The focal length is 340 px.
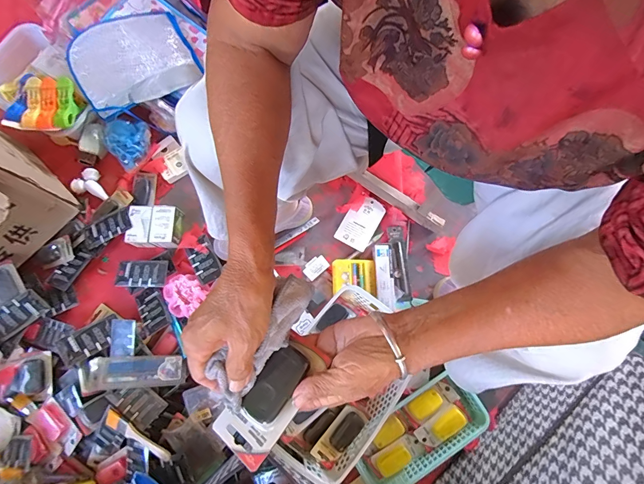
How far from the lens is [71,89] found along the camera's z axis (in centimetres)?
76.9

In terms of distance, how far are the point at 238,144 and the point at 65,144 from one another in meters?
0.779

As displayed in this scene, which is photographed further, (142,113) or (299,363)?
(142,113)

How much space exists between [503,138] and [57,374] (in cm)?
86.2

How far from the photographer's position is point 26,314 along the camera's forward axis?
0.678m

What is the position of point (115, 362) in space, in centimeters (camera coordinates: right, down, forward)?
(-40.1, 23.3, 65.7)

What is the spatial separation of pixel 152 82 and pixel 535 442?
1.031 meters

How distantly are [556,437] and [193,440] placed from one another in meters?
0.619

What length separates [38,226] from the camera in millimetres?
703

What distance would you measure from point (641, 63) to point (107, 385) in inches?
31.68

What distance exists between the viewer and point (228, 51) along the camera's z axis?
280 millimetres

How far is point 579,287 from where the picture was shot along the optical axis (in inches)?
10.00

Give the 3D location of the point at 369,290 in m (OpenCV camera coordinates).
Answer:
(0.102, 0.102, 0.720)

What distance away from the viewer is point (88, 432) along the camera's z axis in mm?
637

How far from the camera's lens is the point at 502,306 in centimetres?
27.2

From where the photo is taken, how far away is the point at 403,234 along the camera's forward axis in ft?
2.524

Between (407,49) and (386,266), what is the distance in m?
0.535

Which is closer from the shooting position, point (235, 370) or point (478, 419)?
point (235, 370)

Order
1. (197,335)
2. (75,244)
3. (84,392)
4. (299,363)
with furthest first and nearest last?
(75,244) → (84,392) → (299,363) → (197,335)

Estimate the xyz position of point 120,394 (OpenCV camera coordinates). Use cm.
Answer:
(-37.8, 28.7, 63.4)

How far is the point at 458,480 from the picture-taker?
619 millimetres

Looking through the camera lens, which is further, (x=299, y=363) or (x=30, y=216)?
(x=30, y=216)

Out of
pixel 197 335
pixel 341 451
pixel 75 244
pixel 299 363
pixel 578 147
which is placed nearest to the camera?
pixel 578 147
